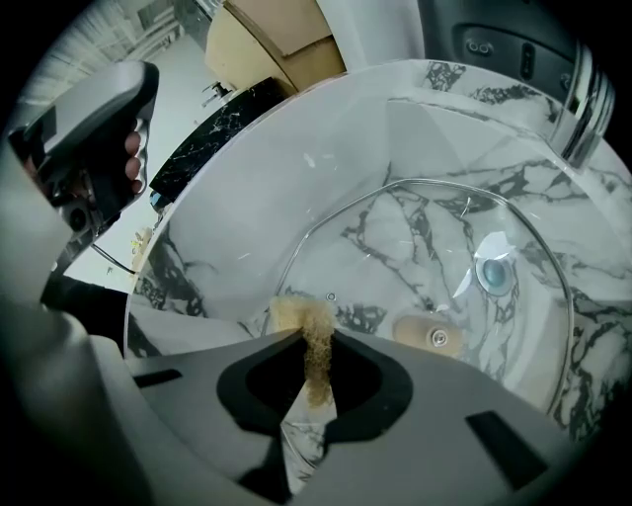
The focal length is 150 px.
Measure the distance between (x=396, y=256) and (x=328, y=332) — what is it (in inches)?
5.03

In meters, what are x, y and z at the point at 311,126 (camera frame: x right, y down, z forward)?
(-0.005, -0.099, 0.094)

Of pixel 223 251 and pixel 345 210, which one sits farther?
pixel 345 210

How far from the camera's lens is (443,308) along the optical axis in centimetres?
12.8

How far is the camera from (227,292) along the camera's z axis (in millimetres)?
138

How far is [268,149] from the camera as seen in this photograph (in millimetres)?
88

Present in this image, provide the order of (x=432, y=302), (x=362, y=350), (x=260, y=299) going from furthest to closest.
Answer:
(x=260, y=299) → (x=432, y=302) → (x=362, y=350)

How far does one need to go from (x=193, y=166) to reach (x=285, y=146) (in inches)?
18.38

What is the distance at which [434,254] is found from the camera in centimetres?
15.5

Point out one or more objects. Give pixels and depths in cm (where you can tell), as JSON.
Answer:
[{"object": "sink", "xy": [237, 198], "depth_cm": 9.6}, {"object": "lid", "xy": [425, 236], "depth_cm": 16.7}, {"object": "faucet", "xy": [579, 98]}, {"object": "tan sponge", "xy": [305, 319]}, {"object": "drain", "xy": [490, 274]}]

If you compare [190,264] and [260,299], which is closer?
[190,264]

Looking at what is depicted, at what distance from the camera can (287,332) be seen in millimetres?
96

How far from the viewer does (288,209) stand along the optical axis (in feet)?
0.433

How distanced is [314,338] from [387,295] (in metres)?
0.103

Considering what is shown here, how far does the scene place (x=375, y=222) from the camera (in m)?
0.200

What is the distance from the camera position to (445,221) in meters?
0.163

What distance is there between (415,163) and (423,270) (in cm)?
13.7

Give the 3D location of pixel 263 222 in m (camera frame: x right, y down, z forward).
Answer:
(-0.048, -0.027, 0.123)
